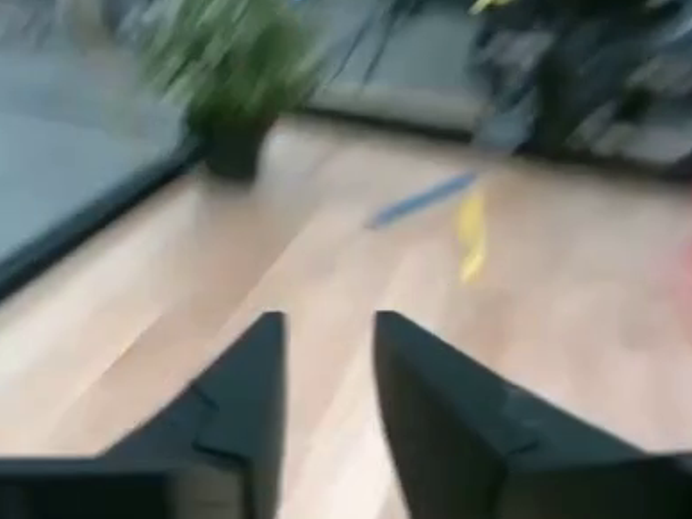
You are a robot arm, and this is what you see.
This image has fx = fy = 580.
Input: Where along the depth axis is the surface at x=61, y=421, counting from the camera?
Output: 32.1 cm
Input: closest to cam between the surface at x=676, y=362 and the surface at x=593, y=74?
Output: The surface at x=676, y=362
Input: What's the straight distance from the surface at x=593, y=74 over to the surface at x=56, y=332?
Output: 47.5 cm
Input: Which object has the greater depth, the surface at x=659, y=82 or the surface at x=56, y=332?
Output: The surface at x=659, y=82
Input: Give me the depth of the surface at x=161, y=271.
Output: 45.3 cm
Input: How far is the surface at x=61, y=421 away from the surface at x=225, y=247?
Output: 21.3 cm
